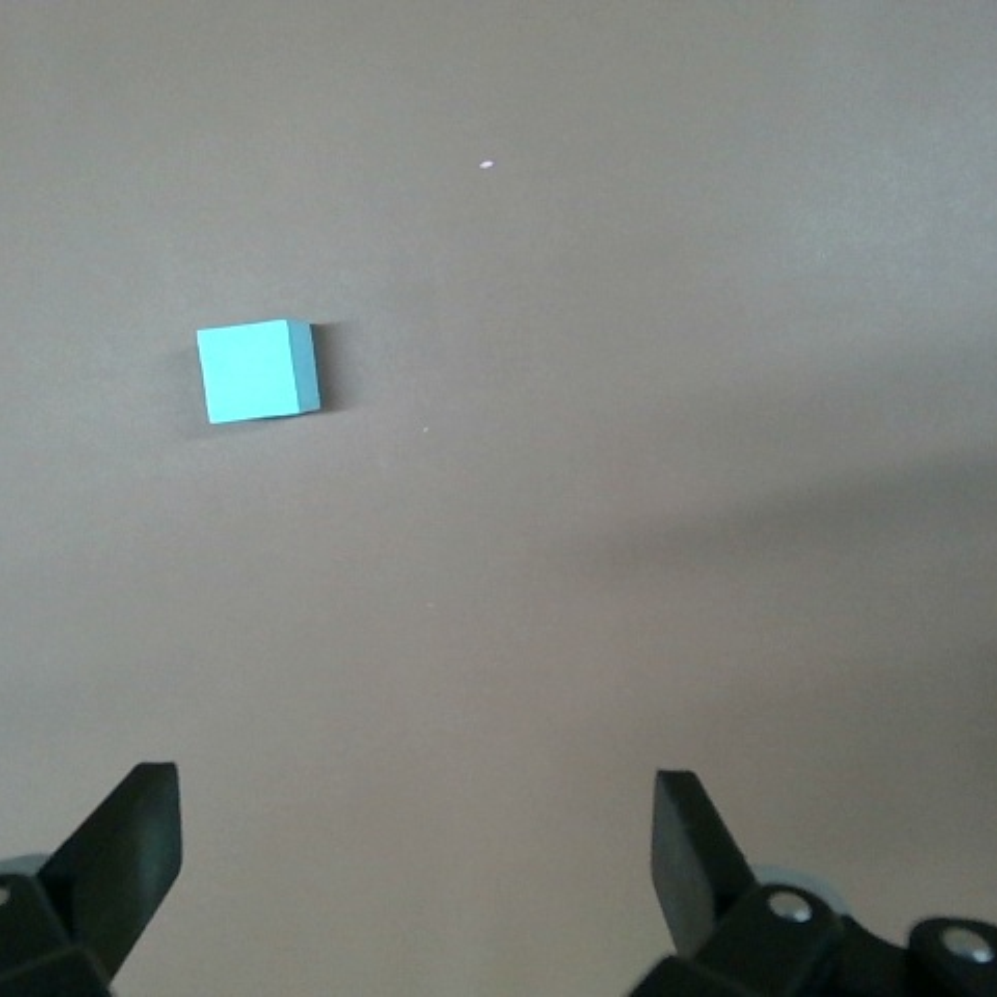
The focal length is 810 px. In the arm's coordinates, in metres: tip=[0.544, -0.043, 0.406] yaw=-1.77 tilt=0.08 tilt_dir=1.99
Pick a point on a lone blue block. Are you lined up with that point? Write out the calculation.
Lone blue block: at (254, 372)
Where the gripper would land: (492, 518)
Error right in the picture ≈ -0.145 m
Error up in the picture ≈ 0.102 m
Picture right, in the arm's axes = (cos(yaw), sin(yaw)) = (cos(-1.77), sin(-1.77)) = (-0.198, -0.980)
Picture up, in the arm's axes = (-sin(yaw), cos(yaw)) = (0.980, -0.198)
Move = error right * picture right + error up * picture up = -0.145 * (-0.198, -0.980) + 0.102 * (0.980, -0.198) = (0.129, 0.122) m
Goal = tip + move = (0.544, -0.043) + (0.129, 0.122) = (0.673, 0.079) m
Length of the move = sqrt(0.129^2 + 0.122^2) = 0.178 m
Lined up (within 0.02 m)? 0.178 >= 0.02, so no
